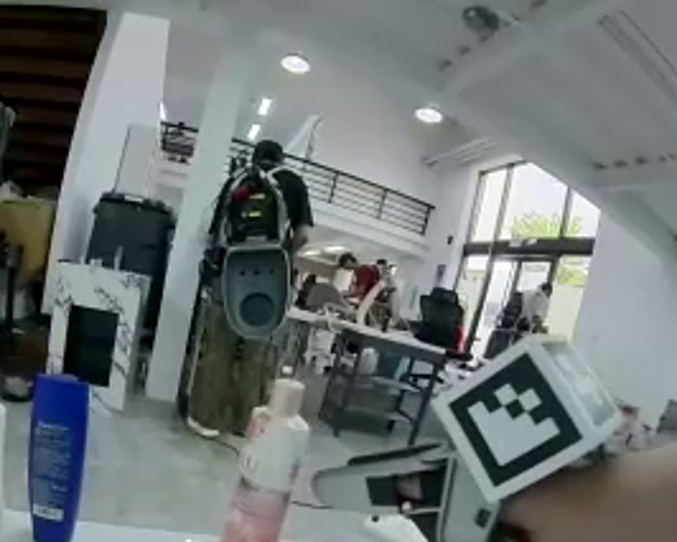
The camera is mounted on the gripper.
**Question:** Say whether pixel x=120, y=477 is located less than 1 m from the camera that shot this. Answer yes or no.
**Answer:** no

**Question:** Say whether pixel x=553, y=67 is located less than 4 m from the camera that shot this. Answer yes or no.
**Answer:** yes

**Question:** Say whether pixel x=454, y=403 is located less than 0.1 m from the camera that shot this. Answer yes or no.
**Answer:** no

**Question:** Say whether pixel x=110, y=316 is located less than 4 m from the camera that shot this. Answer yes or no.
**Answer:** yes

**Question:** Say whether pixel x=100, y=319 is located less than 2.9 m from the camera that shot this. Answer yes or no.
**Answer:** yes

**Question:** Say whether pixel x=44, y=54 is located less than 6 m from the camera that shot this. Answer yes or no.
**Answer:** yes

